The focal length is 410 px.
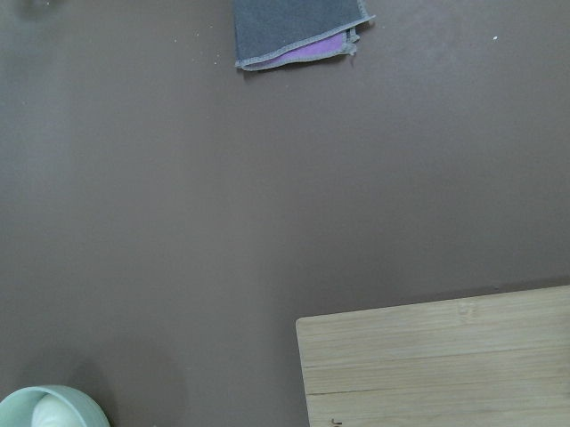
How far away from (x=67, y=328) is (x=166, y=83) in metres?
0.29

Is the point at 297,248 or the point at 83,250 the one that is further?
the point at 83,250

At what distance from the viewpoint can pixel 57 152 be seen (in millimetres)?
478

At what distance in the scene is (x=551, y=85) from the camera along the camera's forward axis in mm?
347

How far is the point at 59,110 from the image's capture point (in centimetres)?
48.3

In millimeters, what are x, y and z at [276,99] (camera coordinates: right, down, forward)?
(-10, -113, 412)

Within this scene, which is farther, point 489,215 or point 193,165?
point 193,165

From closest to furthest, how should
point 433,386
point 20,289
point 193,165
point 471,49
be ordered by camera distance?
point 433,386 < point 471,49 < point 193,165 < point 20,289

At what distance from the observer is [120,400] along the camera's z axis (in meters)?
0.42

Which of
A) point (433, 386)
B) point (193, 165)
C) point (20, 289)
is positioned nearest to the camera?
point (433, 386)

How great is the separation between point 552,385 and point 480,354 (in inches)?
2.12

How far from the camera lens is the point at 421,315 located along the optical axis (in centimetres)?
34.2

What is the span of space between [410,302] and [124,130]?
0.35 meters

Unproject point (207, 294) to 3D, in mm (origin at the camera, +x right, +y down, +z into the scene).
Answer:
(-78, 83, 411)

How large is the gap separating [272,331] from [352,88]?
24.3 cm

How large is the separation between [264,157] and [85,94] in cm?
23.6

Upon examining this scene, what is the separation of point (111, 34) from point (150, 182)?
0.19 metres

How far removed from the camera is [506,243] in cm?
34.4

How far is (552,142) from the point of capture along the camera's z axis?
1.124ft

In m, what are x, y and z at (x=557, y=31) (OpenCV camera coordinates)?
(0.232, -0.155, 0.350)

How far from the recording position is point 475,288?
34.8cm

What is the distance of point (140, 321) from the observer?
42.8cm

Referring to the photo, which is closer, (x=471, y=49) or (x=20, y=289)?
(x=471, y=49)
